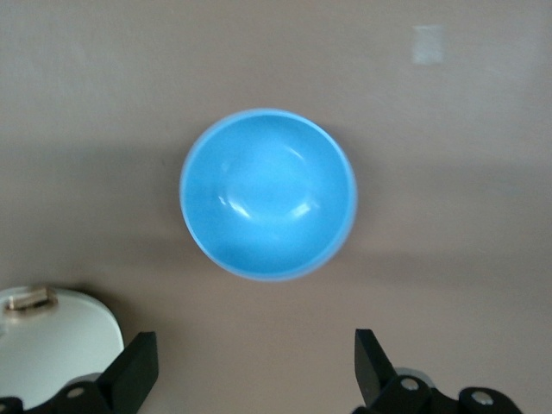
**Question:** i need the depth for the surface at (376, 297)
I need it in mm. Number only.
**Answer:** 340

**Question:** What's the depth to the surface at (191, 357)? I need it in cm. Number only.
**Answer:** 35.9

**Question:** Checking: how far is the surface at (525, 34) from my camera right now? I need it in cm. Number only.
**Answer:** 27.8

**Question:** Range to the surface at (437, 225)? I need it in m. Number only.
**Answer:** 0.320

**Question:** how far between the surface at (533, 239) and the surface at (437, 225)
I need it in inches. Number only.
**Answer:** 3.8

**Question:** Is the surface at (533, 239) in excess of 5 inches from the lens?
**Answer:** Yes

